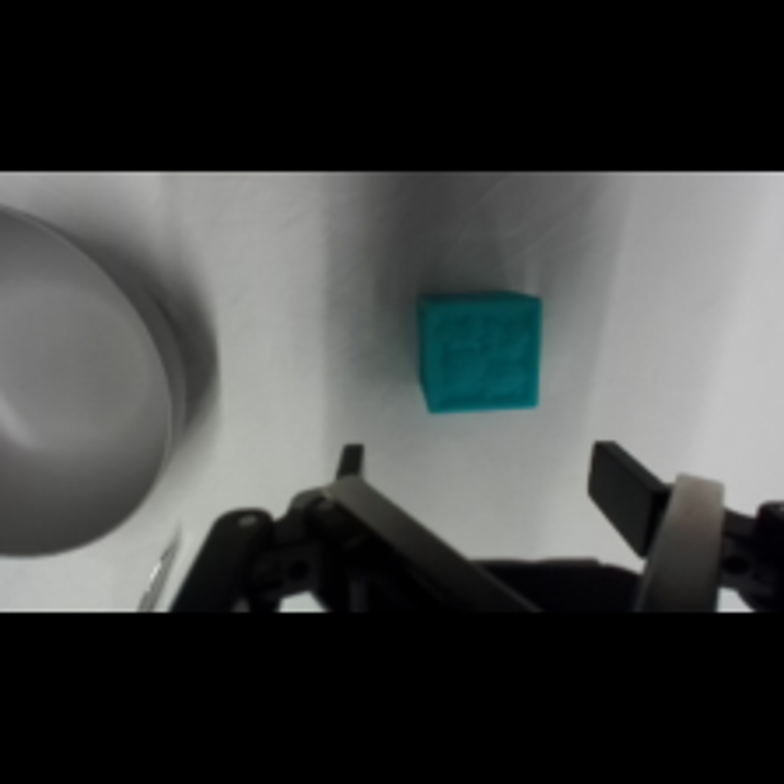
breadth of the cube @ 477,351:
57 mm
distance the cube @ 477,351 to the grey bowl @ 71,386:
238 mm
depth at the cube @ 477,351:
202 mm
